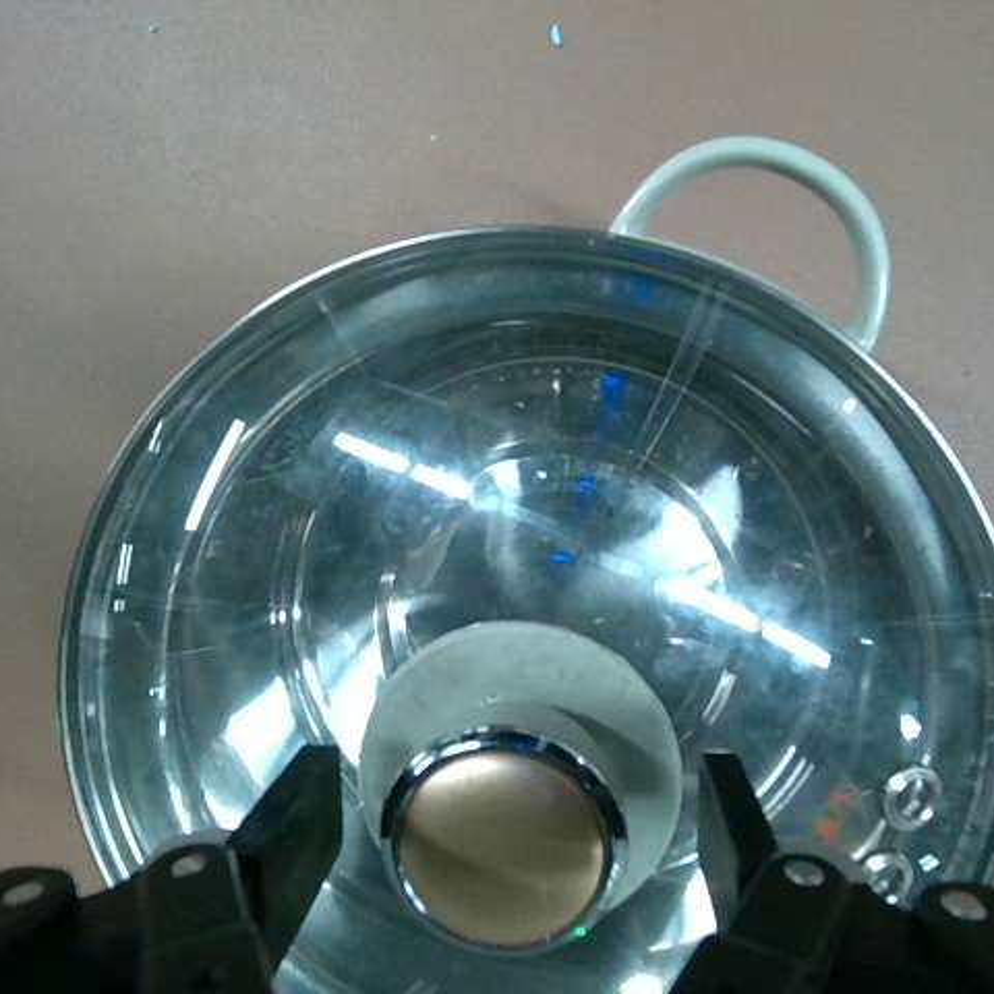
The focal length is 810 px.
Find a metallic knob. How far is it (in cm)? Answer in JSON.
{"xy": [504, 831], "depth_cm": 14.2}
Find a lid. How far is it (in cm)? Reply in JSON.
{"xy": [524, 477], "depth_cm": 24.6}
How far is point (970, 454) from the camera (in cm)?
31.8
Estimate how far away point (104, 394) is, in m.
0.33
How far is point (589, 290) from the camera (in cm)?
19.4
